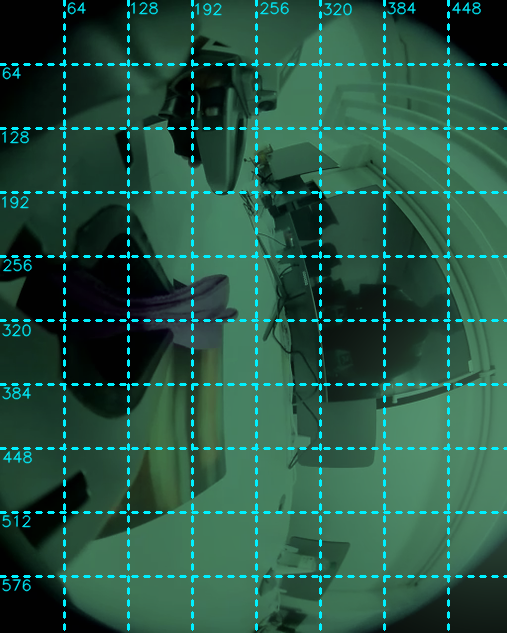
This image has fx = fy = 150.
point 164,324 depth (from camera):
9 centimetres
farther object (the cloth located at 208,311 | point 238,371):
point 238,371
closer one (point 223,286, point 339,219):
point 223,286
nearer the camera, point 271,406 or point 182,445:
point 182,445
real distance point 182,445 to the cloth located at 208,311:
13 centimetres
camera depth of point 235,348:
23 centimetres
